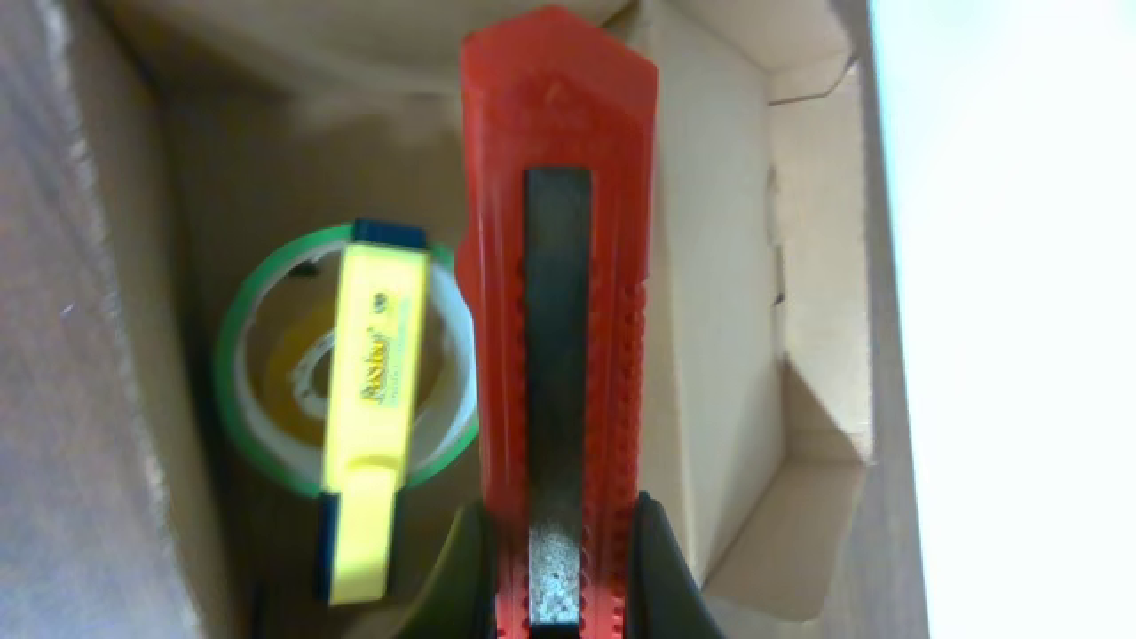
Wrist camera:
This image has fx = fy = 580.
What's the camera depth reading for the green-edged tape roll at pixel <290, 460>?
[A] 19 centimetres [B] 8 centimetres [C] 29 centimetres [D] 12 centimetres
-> [A]
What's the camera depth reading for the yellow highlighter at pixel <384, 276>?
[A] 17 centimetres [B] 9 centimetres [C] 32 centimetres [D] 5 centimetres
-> [A]
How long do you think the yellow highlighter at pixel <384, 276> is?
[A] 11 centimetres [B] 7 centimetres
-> [A]
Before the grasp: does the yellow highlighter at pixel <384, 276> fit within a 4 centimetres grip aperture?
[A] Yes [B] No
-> [A]
